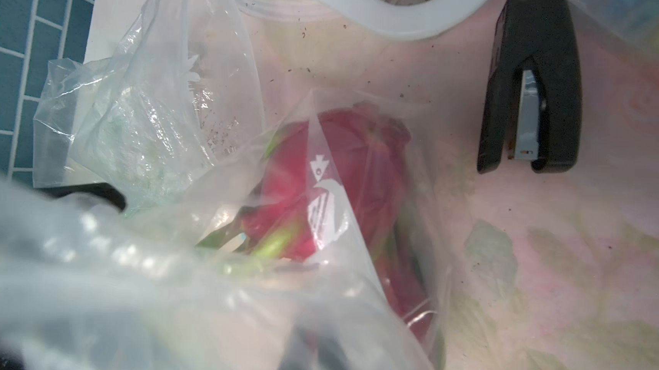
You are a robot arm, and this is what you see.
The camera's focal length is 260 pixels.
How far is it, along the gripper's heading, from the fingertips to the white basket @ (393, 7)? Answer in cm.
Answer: 8.0 cm along the approach axis.
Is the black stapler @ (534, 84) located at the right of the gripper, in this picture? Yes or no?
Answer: yes
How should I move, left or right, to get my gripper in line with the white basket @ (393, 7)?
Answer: It's right for the white basket @ (393, 7).
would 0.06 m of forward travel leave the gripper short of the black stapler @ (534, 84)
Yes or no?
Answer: yes
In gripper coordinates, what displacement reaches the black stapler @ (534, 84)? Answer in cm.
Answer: It's 13.8 cm to the right, 6.7 cm up and 10.5 cm forward in the gripper's frame.
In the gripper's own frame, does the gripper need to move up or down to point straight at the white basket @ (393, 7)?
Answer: To aim directly at the white basket @ (393, 7), the end effector must shift, in its own frame, up.
